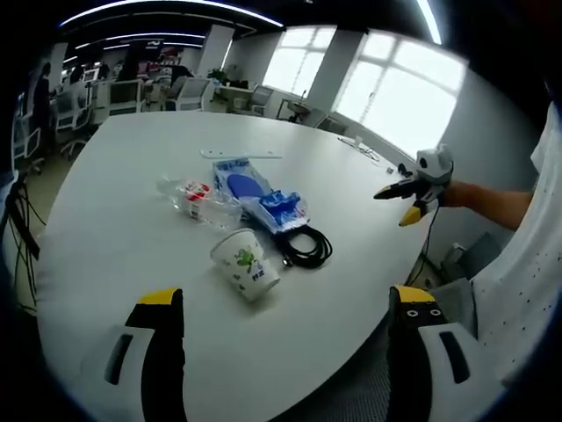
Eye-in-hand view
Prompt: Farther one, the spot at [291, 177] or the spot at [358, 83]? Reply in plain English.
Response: Looks like the spot at [358, 83].

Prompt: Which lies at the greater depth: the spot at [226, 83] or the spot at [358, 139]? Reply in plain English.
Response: My answer is the spot at [226, 83].

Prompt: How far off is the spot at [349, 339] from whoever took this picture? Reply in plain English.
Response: About 0.22 m.

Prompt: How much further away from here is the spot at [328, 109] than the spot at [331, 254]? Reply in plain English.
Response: My estimate is 2.32 m.

